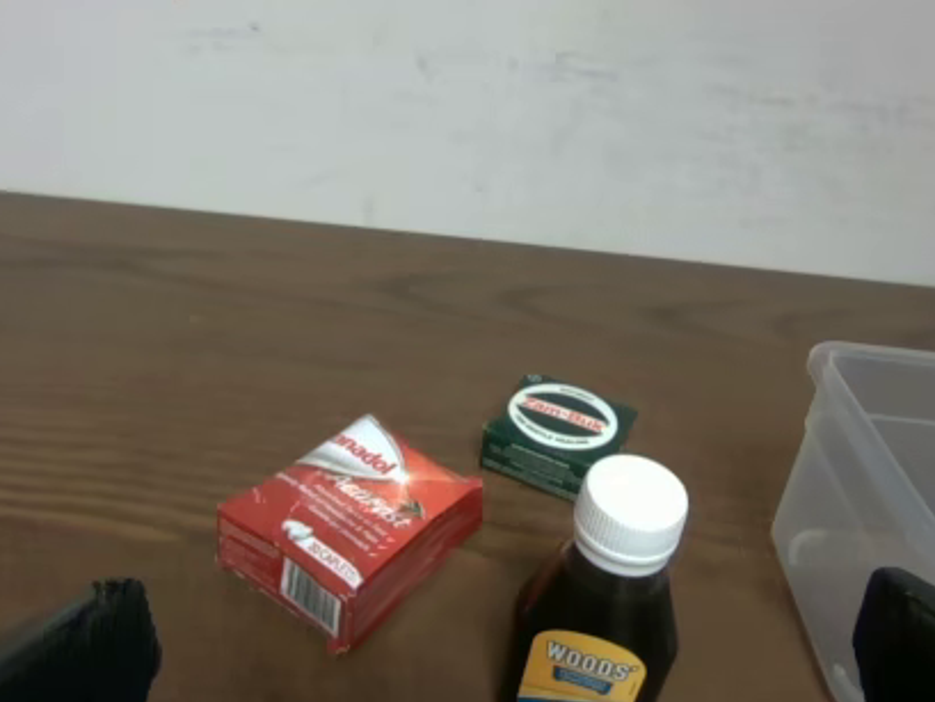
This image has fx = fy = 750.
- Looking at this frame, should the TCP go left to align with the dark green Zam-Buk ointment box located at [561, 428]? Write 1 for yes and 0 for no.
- 0
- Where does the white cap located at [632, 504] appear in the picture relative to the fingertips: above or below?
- In the picture, the white cap located at [632, 504] is above the fingertips.
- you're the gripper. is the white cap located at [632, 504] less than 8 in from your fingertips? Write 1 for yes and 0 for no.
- 1
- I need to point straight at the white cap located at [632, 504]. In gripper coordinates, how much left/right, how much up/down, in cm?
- The in-plane displacement from the gripper axis to the white cap located at [632, 504] amounts to 4.0 cm to the right and 5.6 cm down.
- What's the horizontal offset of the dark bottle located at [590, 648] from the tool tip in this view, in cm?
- Close to 3.1 cm to the right.
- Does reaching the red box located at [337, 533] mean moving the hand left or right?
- left
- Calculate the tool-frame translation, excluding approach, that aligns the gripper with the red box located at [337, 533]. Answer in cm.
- The in-plane displacement from the gripper axis to the red box located at [337, 533] amounts to 5.7 cm to the left and 11.4 cm down.
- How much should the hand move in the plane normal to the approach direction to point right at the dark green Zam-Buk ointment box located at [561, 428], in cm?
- Move 3.6 cm to the right and 12.6 cm down.
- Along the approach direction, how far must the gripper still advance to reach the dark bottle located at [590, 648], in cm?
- Roughly 8.9 cm.
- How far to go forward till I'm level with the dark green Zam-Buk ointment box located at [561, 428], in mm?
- I'd say 244 mm.
